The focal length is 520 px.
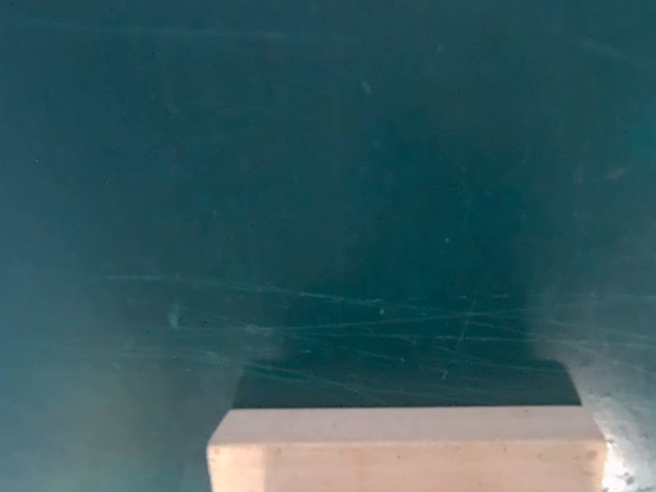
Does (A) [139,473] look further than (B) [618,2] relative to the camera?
Yes

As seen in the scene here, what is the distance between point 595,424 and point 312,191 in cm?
6.7

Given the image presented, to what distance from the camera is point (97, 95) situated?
0.332 feet

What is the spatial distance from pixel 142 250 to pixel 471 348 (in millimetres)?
65

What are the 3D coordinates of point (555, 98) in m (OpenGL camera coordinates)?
(0.040, 0.023, -0.088)

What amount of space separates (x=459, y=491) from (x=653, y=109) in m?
0.072

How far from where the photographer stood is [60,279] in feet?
0.356

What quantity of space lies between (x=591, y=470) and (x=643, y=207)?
0.046m

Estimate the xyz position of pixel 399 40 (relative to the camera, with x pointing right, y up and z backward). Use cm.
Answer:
(1.3, 3.1, -9.1)

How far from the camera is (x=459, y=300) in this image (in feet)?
0.317

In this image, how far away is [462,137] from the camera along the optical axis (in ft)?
0.301

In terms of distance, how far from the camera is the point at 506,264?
0.094 metres

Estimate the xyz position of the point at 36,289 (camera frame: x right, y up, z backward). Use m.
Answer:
(-0.055, -0.009, -0.110)

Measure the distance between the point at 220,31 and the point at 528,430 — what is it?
0.277 feet

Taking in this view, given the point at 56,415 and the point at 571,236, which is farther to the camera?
the point at 56,415

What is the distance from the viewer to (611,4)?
0.084m

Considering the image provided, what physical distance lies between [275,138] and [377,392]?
49 mm

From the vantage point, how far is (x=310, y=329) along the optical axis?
0.336 feet

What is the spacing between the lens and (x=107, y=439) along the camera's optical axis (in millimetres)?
114

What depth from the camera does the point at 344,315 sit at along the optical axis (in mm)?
101

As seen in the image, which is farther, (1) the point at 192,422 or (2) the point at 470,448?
(1) the point at 192,422
